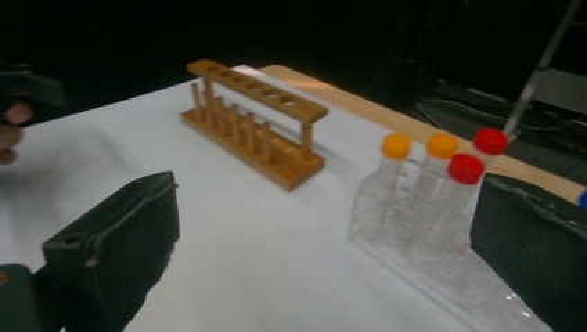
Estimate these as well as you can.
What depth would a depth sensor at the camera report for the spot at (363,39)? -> 1.49m
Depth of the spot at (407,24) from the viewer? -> 1.44m
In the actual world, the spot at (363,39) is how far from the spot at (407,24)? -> 0.22m
